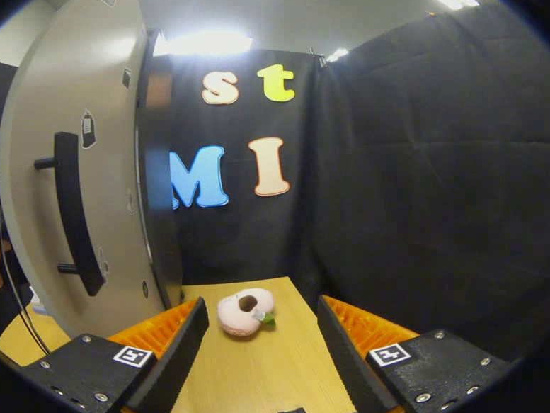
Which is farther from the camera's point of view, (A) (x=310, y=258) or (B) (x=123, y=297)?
(A) (x=310, y=258)

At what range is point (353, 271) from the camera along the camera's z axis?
2.738 feet

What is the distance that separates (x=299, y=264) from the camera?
1.056 m

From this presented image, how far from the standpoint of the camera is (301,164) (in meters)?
1.043

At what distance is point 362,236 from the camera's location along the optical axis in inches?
31.68

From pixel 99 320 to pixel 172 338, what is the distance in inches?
5.64

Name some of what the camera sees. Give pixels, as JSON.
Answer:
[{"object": "pale ring-shaped plush toy", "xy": [245, 310]}, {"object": "wooden table", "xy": [261, 377]}]

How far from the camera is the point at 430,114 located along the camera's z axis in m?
0.524

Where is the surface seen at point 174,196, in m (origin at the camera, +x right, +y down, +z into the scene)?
(-0.432, -0.046, 0.901)

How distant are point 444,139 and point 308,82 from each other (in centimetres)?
84.8

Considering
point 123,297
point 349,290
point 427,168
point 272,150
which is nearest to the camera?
point 123,297

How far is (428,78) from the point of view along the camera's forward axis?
48.9 centimetres

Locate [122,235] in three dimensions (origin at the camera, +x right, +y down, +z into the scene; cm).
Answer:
(-22.4, 5.2, 27.6)

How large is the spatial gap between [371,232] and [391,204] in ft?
0.463

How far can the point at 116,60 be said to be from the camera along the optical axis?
19.5cm

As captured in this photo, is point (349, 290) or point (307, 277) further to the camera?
point (307, 277)

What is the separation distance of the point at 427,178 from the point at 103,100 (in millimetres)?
791

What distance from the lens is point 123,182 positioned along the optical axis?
297 mm
